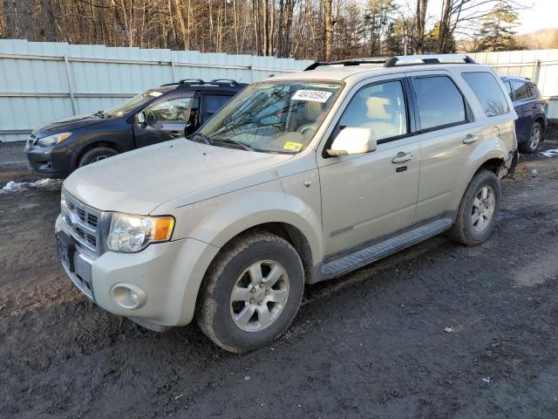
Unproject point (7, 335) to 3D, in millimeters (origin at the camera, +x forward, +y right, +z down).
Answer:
(3248, -2035, 944)

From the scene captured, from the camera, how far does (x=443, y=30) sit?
18.1m

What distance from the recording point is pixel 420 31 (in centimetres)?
1839

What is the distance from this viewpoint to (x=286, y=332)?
331 centimetres

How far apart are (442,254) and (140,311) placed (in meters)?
3.36

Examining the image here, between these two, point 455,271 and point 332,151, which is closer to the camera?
point 332,151

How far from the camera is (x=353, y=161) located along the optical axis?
340cm

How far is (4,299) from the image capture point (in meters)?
3.77

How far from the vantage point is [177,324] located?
106 inches

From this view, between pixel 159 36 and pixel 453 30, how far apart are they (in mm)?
17975

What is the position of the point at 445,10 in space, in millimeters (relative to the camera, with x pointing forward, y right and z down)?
(18031, 6908, -8286)

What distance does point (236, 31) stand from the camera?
27.4 m

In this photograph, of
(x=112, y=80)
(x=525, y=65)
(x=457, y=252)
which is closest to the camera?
(x=457, y=252)

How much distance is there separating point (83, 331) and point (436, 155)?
3402mm

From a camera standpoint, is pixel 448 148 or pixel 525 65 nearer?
pixel 448 148

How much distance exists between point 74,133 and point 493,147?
600 cm

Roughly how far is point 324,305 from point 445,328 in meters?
0.97

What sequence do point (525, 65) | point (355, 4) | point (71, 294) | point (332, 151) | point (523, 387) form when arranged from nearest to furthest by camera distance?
point (523, 387) → point (332, 151) → point (71, 294) → point (525, 65) → point (355, 4)

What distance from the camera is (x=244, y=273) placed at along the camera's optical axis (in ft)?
9.68

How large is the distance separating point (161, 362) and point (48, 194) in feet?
17.2

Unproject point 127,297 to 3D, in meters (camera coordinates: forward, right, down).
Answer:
(2.62, -0.91, 0.53)

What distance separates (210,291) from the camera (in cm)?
275

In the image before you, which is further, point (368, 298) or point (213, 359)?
point (368, 298)
